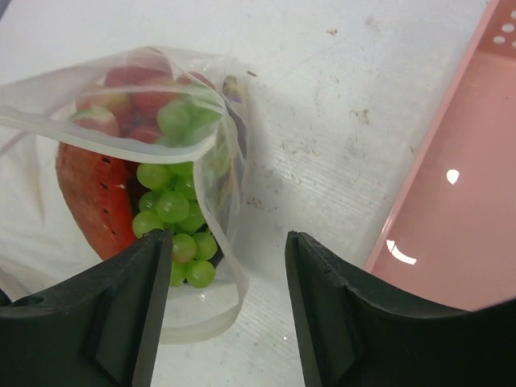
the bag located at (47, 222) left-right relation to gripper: Left
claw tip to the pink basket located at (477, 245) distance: 25.5 cm
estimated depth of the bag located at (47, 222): 42.4 cm
